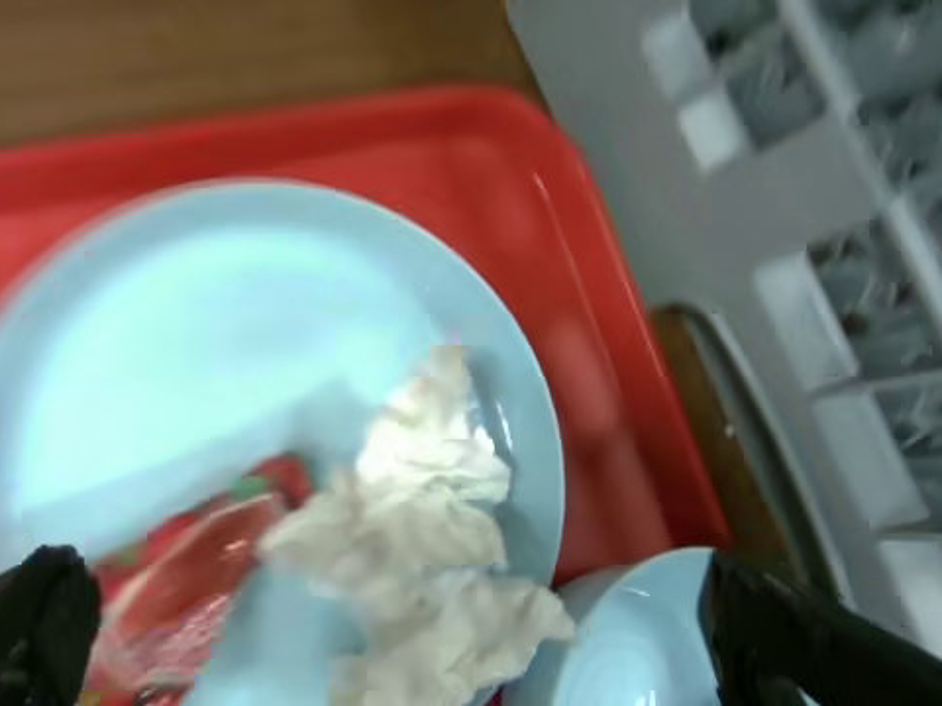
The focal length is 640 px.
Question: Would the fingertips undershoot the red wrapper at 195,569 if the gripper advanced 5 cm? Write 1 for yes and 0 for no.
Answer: 1

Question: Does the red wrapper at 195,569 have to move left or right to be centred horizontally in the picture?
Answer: right

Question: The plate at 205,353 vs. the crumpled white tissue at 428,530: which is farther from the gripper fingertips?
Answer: plate

